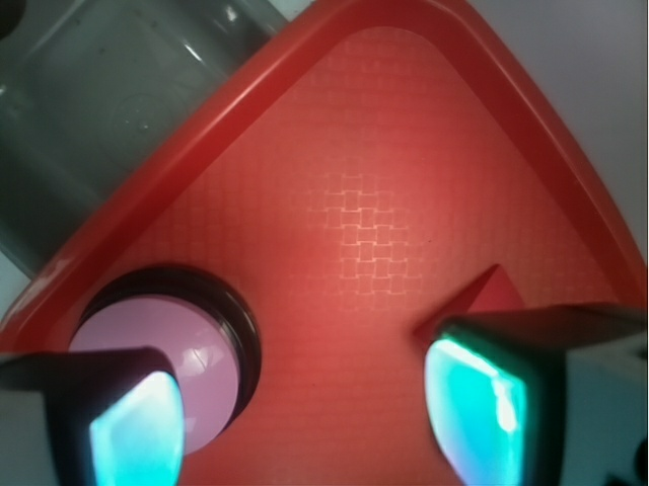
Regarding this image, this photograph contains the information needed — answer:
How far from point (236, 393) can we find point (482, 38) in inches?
7.63

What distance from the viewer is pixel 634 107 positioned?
177mm

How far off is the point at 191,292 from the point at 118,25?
12.7 centimetres

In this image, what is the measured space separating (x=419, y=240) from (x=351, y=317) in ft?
0.168

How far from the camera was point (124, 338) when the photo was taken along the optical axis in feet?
0.417

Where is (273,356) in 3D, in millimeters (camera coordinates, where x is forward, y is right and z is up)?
(162, -17, -53)

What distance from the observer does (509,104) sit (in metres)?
0.159

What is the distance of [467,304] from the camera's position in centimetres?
16.5

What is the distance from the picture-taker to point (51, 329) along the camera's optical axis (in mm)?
150

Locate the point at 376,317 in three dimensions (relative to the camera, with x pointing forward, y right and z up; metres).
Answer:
(0.167, 0.034, -0.035)

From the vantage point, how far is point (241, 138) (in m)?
0.151

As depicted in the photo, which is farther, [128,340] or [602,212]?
[602,212]

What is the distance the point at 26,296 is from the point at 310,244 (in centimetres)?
13.3

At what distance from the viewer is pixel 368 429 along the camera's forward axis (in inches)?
6.78

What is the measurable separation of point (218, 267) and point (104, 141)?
3.05 inches

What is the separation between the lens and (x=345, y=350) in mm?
167

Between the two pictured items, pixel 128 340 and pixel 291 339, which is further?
pixel 291 339

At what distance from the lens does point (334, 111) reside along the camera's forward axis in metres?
0.156

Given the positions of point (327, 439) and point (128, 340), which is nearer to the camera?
point (128, 340)

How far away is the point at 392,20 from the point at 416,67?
2.4 cm

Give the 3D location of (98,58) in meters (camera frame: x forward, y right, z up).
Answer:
(0.143, -0.096, 0.087)
